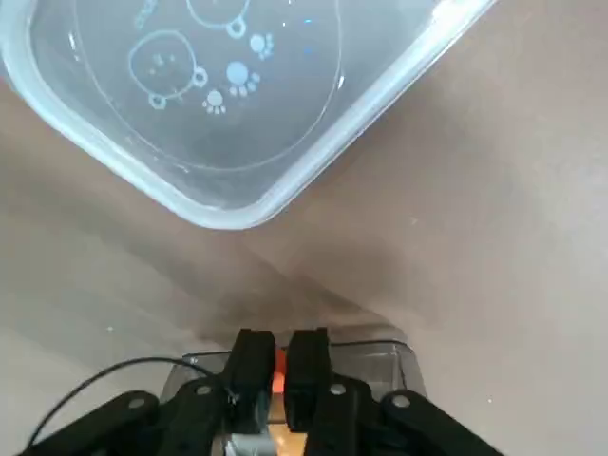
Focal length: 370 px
Q: what is distance between the spot at pixel (282, 164) and the spot at pixel (36, 127)
[mm] Number only.
A: 97
Q: I'd like the distance from the camera to the spot at pixel (262, 317). [mm] Number only.
A: 192
Q: Tell me how far it is between the spot at pixel (251, 152) and the spot at pixel (105, 192). [mm] Number only.
A: 67
Q: what is distance of the spot at pixel (236, 293) to the camera
[mm] Number only.
A: 184
